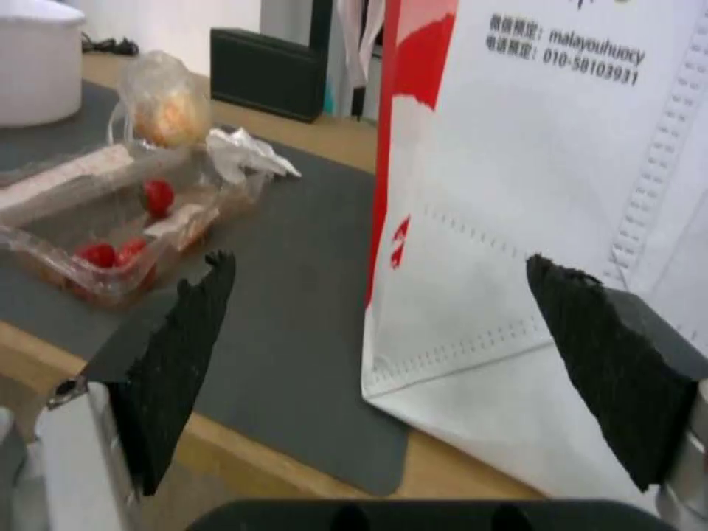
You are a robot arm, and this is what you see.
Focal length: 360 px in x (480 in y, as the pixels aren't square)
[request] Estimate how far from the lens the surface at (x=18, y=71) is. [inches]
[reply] 15.1 inches
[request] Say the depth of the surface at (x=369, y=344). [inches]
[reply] 8.9 inches
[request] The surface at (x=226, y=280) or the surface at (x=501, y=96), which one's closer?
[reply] The surface at (x=226, y=280)
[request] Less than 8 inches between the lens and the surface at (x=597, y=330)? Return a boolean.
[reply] True
